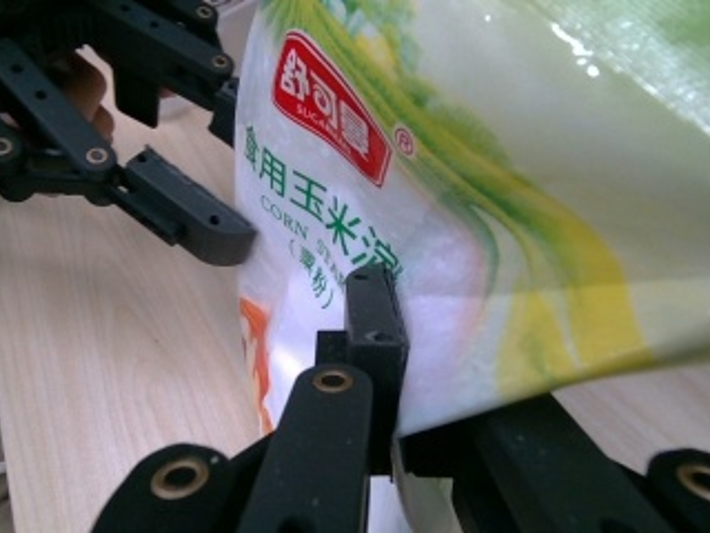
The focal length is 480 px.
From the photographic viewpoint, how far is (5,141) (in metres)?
0.13

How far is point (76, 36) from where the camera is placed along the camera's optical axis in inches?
6.32

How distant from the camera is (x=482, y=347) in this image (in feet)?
0.24

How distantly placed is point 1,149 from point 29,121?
12mm

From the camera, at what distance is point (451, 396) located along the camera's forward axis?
0.233 feet

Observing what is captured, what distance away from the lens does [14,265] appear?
0.28 m

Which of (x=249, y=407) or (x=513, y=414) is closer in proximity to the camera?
(x=513, y=414)

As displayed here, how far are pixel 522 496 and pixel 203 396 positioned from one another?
184 mm

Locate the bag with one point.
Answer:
[540, 167]

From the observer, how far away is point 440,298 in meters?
0.09

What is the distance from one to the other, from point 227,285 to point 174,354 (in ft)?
0.14

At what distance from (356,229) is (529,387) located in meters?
0.06

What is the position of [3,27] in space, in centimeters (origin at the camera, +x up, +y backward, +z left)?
(7.2, -14.2, 10.7)

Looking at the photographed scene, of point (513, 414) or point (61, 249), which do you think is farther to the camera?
point (61, 249)

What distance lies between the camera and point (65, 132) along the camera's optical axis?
0.13 m

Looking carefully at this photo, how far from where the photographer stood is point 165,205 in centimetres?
13.5

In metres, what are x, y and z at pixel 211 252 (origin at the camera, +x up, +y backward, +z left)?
(0.005, -0.151, 0.045)

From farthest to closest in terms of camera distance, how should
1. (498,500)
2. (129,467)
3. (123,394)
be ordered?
1. (123,394)
2. (129,467)
3. (498,500)
